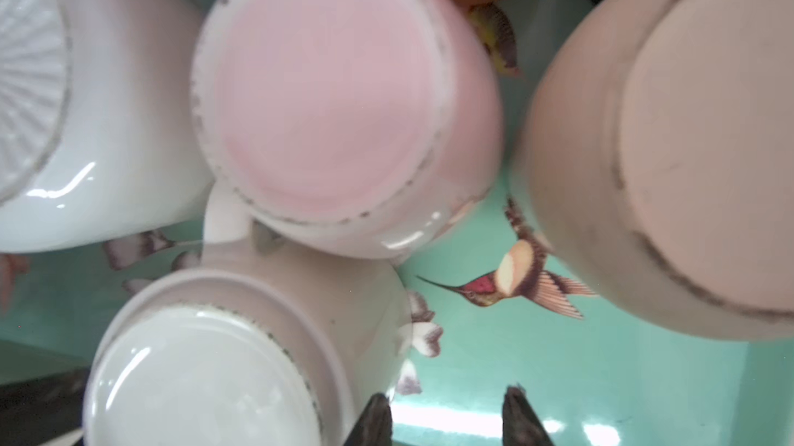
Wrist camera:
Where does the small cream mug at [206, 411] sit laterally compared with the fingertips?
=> Left 2.5 inches
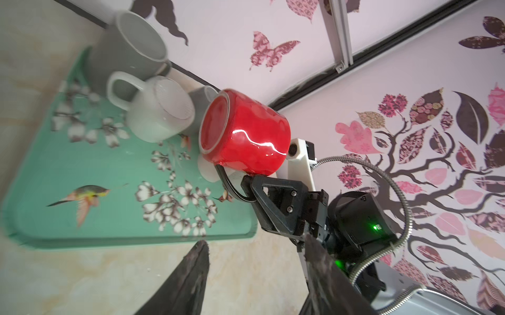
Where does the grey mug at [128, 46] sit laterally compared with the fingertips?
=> Left 6.8 inches
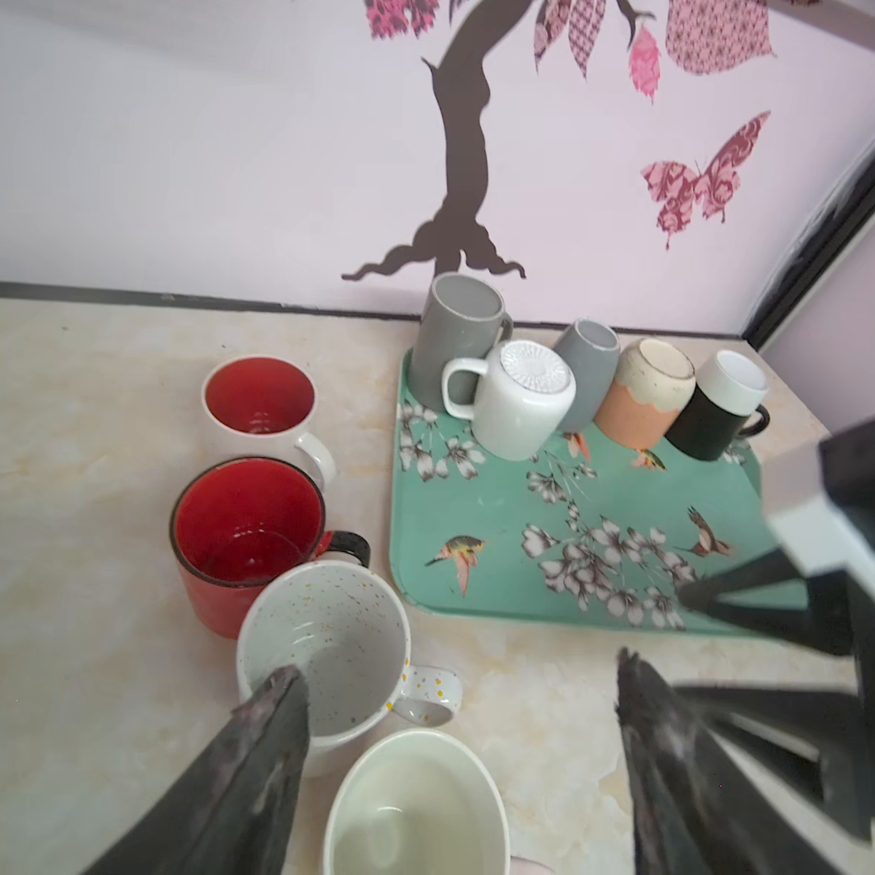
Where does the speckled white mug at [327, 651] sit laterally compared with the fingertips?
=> Left 3.5 inches
